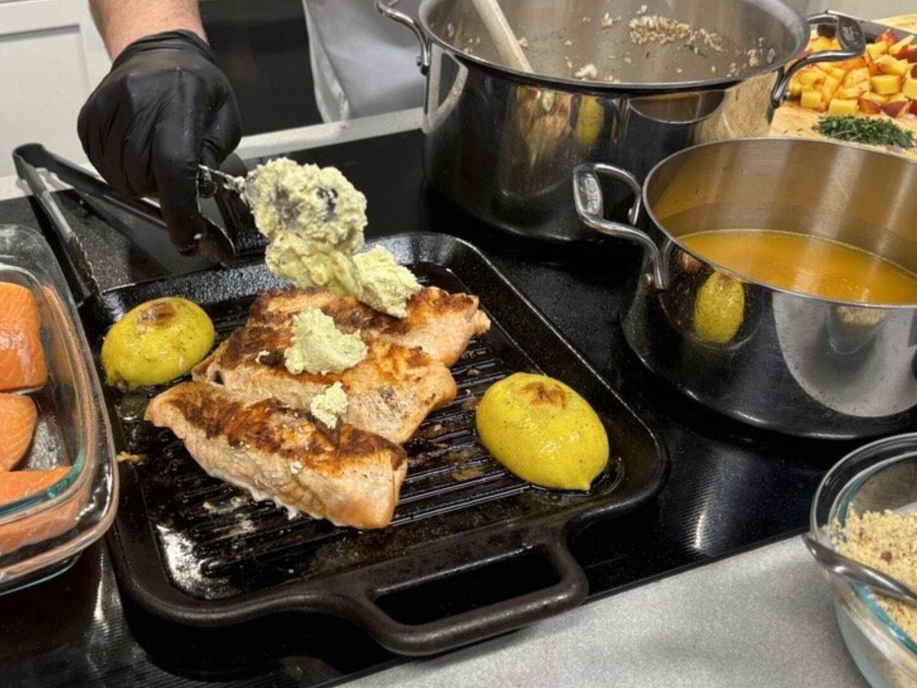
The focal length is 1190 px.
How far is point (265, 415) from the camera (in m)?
0.638
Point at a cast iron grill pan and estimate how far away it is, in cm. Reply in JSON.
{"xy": [435, 508], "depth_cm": 61.4}
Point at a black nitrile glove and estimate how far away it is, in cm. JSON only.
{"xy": [162, 124], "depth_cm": 70.4}
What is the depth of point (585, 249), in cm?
81.4
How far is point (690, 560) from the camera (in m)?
0.593
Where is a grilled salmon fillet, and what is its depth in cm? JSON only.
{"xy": [365, 383], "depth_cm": 66.1}
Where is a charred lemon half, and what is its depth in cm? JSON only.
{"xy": [543, 431], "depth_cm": 61.0}
